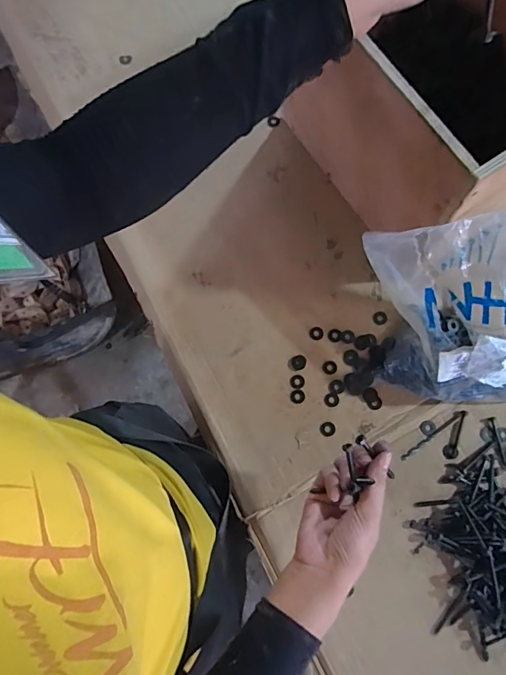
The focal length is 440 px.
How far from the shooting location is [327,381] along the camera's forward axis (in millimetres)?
581

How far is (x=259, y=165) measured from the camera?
0.672 m

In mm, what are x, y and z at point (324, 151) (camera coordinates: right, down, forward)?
(105, -266, 641)

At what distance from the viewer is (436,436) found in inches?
21.85

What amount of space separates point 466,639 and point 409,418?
265 mm

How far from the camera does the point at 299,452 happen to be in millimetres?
558

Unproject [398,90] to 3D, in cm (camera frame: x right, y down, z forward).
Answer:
(13.7, -23.1, 41.5)

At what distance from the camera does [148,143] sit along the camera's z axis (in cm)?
31.9

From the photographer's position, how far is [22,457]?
0.213 meters

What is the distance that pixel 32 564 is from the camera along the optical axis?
0.207m

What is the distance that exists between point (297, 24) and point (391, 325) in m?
0.397

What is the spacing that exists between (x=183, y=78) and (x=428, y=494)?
514mm

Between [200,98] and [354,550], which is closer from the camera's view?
[200,98]

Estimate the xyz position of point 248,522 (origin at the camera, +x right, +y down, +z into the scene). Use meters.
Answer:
(-0.004, 0.228, 0.538)

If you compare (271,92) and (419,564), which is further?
(419,564)

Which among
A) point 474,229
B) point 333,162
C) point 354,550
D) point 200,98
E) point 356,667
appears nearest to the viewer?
point 200,98

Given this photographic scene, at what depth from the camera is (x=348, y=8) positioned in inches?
10.65

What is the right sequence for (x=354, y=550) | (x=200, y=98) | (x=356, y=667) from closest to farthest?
(x=200, y=98) < (x=354, y=550) < (x=356, y=667)

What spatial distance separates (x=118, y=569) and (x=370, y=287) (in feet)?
1.557

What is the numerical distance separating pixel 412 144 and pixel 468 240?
0.379ft

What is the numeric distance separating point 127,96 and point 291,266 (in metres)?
0.351

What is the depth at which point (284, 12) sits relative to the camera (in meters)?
0.277

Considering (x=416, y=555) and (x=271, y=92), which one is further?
(x=416, y=555)
